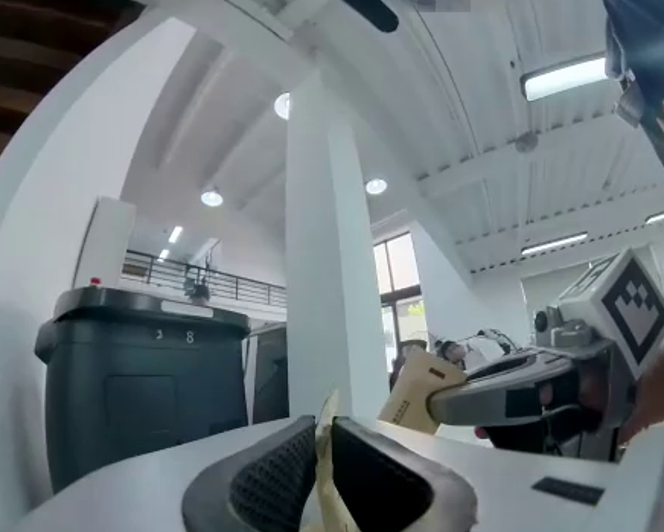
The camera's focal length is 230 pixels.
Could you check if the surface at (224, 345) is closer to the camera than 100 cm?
yes

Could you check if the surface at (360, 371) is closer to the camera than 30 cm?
no

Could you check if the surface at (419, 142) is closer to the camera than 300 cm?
yes

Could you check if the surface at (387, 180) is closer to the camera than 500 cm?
yes

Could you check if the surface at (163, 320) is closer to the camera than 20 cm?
no

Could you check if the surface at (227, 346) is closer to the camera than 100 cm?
yes

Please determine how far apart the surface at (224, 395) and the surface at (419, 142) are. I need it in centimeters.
233.2

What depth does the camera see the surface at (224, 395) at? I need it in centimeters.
52.5

